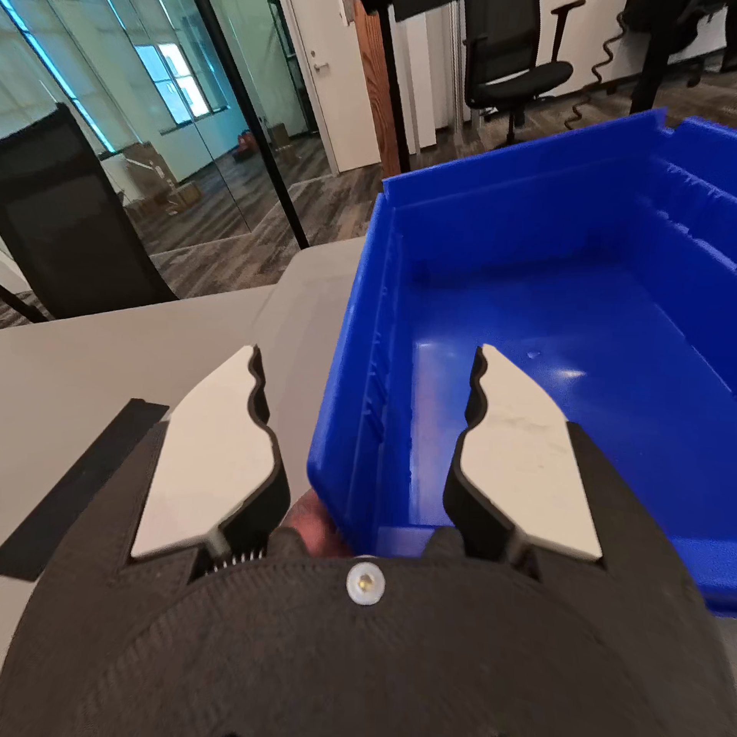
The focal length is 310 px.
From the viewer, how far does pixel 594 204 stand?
0.870 ft

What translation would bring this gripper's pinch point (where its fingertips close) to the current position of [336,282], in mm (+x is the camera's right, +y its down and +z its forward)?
(-40, -97, 245)

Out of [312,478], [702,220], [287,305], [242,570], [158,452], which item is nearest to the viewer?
[242,570]

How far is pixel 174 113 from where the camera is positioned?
4608mm

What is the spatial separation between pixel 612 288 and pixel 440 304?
0.139m

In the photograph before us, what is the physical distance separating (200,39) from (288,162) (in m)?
1.769

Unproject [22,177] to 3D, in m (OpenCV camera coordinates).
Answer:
(-0.809, -0.447, 0.723)

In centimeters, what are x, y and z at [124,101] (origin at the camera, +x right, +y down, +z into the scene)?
(-346.5, -379.2, 438.5)

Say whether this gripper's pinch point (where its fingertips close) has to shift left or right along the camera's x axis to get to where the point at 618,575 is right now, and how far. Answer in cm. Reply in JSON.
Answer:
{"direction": "right", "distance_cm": 4.3}

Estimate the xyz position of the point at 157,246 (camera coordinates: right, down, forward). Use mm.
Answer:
(-2334, -1350, 3415)

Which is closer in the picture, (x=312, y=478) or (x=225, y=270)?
(x=312, y=478)

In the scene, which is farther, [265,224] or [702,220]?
[265,224]

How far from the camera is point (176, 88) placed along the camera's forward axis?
446.8 cm

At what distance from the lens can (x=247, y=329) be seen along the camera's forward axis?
451 millimetres

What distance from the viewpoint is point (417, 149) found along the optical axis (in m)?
3.242

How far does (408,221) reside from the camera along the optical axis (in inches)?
11.83

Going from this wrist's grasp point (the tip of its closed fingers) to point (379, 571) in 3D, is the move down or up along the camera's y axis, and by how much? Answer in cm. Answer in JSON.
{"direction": "down", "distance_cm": 4.4}

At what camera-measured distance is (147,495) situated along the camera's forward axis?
6.6cm

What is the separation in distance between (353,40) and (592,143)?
3.812 m

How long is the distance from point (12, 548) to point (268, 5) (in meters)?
5.544

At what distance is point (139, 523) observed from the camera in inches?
2.39

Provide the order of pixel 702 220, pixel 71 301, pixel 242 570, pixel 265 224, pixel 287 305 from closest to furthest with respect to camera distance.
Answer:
pixel 242 570
pixel 702 220
pixel 287 305
pixel 71 301
pixel 265 224

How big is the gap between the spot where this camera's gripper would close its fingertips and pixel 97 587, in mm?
112

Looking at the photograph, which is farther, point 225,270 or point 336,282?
point 225,270

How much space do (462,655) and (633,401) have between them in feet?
0.687

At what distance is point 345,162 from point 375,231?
403.9 cm

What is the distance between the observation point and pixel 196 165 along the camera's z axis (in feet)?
15.804
